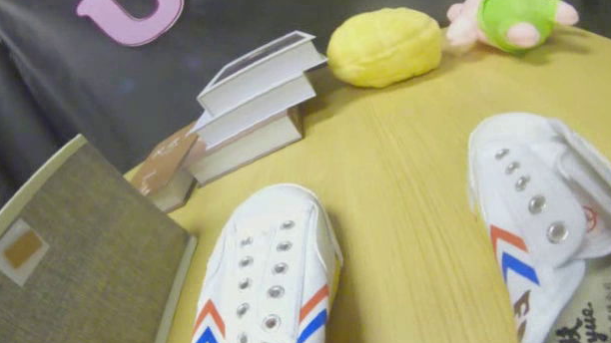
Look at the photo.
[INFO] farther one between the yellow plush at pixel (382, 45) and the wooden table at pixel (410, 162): yellow plush
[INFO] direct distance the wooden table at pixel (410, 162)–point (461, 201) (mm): 76
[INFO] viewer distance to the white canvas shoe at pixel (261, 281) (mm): 169
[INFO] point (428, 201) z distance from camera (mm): 226
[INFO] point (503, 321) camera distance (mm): 126
